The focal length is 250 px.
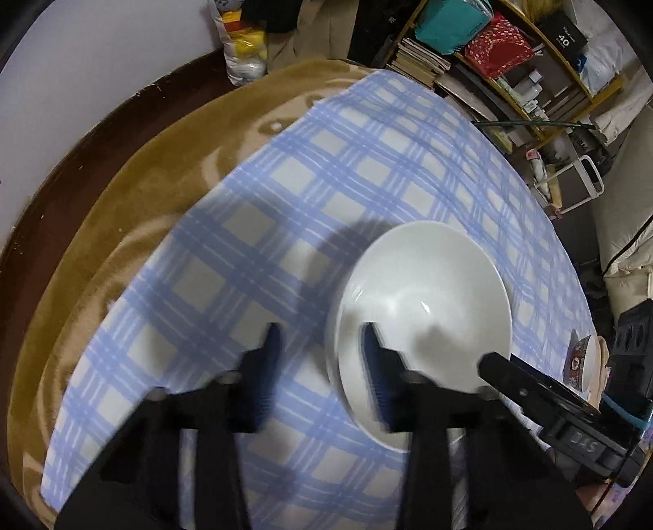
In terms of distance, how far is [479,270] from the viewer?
0.490 feet

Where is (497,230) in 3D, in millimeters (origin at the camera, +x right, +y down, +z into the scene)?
(210, -42, 249)

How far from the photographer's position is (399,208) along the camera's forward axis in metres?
0.208

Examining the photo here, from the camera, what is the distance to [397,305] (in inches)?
6.79

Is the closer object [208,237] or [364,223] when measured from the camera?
[208,237]

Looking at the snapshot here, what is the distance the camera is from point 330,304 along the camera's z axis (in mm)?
167

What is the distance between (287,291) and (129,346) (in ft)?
0.386

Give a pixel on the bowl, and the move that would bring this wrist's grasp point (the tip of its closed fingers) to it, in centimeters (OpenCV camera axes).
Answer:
(424, 314), offset (7.5, 0.1, 4.3)

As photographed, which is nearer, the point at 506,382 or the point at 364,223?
the point at 506,382

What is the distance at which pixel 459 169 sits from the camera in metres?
0.256

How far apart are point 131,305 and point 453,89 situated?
1081mm

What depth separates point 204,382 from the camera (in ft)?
0.441

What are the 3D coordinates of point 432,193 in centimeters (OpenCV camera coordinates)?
(10.7, -7.1, 22.3)

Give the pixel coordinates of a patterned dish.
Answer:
(582, 361)

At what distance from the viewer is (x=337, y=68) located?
0.996 ft

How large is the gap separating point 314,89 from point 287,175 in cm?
16.7

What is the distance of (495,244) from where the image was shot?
239 millimetres

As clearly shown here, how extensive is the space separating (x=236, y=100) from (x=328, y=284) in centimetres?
28.2

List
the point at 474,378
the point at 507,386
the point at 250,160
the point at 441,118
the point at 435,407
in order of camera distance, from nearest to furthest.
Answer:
the point at 435,407 → the point at 507,386 → the point at 474,378 → the point at 250,160 → the point at 441,118
